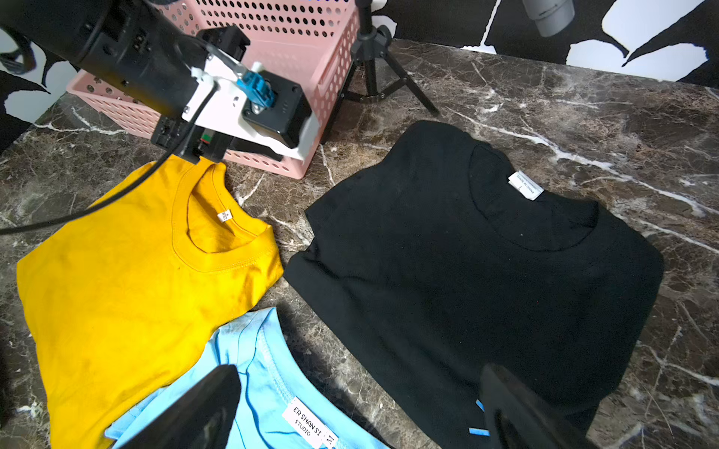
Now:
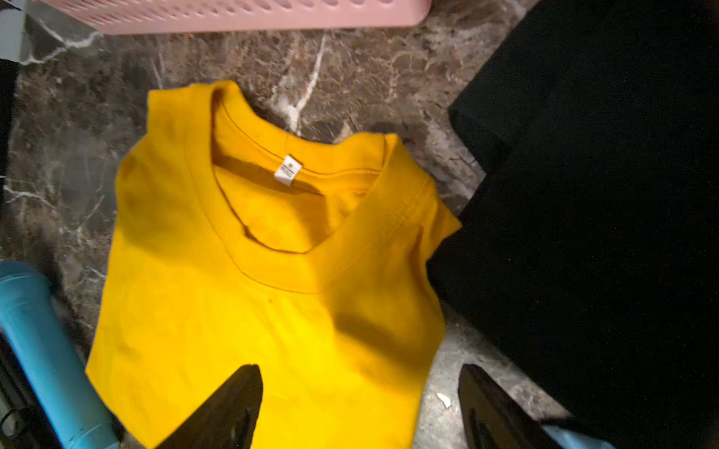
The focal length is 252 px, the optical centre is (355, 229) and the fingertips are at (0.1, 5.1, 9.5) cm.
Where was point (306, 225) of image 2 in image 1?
[217, 242]
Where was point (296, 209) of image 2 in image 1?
[217, 234]
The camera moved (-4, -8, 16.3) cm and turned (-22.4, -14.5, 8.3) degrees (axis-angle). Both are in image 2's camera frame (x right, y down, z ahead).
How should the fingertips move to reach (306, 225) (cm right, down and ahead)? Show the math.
Match in image 1: (217, 242)
Lens distortion: small
Without the rotation = (217, 242) rotated by (22.4, 14.5, -8.3) degrees = (284, 158)
Disparity in y = 158 - 225 = -67 px
Pixels from centre = 158 - 229 = -71 px
Depth = (focal length · move down - pixels from centre · move ahead) / disparity = (252 · (-8) - (-71) · 16.3) / (-67) = (-2016 - (-1157.3)) / (-67) = -858.7 / (-67) = 12.8 cm
Right of the camera = (x - centre x) · depth / focal length = (306 - 355) · 12.8 / 252 = -2.5 cm
Down from the camera = (y - centre y) · depth / focal length = (225 - 229) · 12.8 / 252 = -0.2 cm
Offset = (right, down, depth) - fingertips = (-2.5, -0.2, 12.8) - (0.1, 5.1, 9.5) = (-2.6, -5.3, 3.3) cm
If I closed now, would that point be between the fingertips? no
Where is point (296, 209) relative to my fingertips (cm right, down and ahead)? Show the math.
Match in image 1: (217, 234)
Lens distortion: small
Without the rotation = (217, 234) rotated by (22.4, 14.5, -8.3) degrees = (282, 151)
Disparity in y = 151 - 209 = -58 px
Pixels from centre = 151 - 229 = -78 px
Depth = (focal length · move down - pixels from centre · move ahead) / disparity = (252 · (-8) - (-78) · 16.3) / (-58) = (-2016 - (-1271.4)) / (-58) = -744.6 / (-58) = 12.8 cm
Right of the camera = (x - centre x) · depth / focal length = (296 - 355) · 12.8 / 252 = -3.0 cm
Down from the camera = (y - centre y) · depth / focal length = (209 - 229) · 12.8 / 252 = -1.0 cm
Offset = (right, down, depth) - fingertips = (-3.0, -1.0, 12.8) - (0.1, 5.1, 9.5) = (-3.1, -6.1, 3.3) cm
If I closed now, would that point be between the fingertips? no
